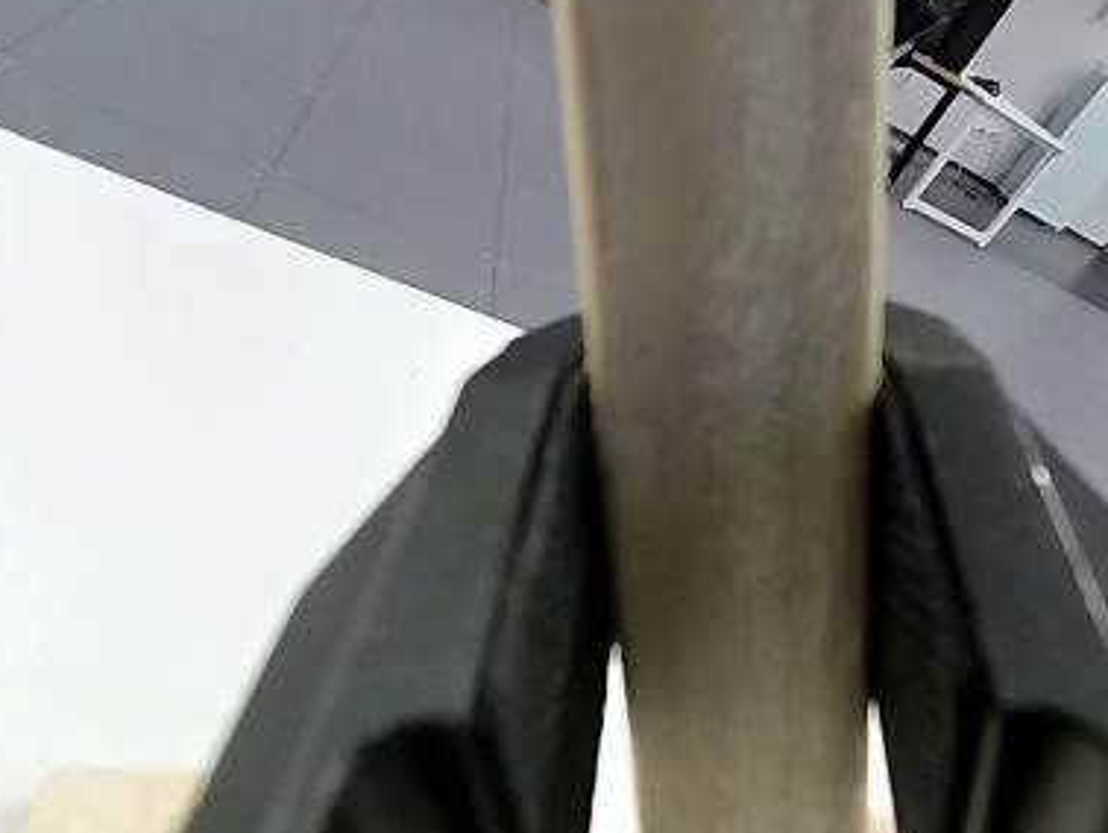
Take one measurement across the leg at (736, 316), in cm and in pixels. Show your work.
Actual size ~ 2.4 cm
Endpoints: (581, 316), (883, 316)
Size in the image = 883 - 581 = 302 px
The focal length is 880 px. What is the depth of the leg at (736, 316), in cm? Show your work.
Depth = focal length * actual size / size in the image = 880 * 2.4 / 302 = 7.0 cm
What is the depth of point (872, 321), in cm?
7.1
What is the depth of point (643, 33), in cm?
6.4
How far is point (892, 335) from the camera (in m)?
0.078
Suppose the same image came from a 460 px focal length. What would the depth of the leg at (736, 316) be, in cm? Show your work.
Depth = focal length * actual size / size in the image = 460 * 2.4 / 302 = 3.7 cm
